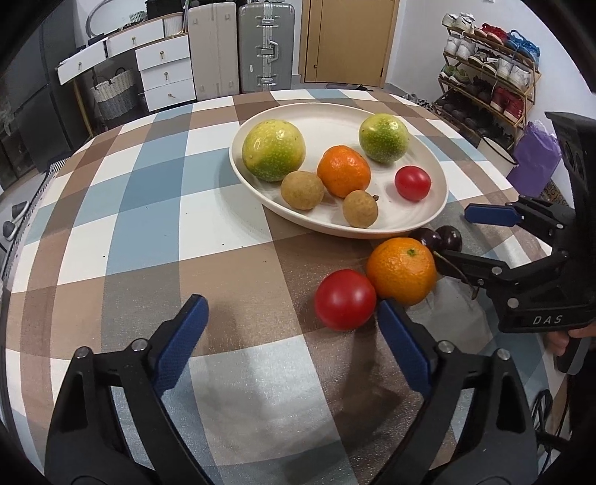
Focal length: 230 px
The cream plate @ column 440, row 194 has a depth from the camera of 202 millimeters.
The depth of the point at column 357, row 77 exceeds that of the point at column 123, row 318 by 2155 millimeters.
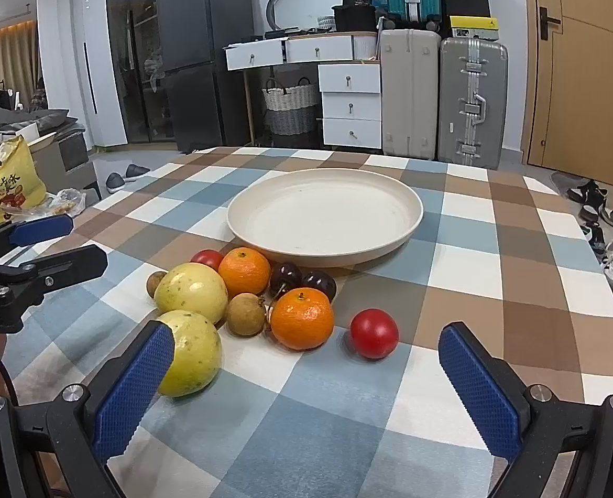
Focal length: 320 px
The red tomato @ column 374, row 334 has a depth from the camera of 213 millimeters.
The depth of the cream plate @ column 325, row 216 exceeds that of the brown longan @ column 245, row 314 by 155 millimeters.
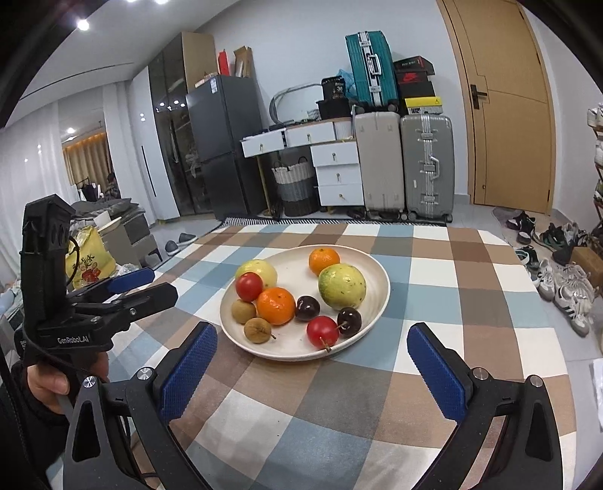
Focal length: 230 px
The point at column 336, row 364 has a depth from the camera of 218 millimeters.
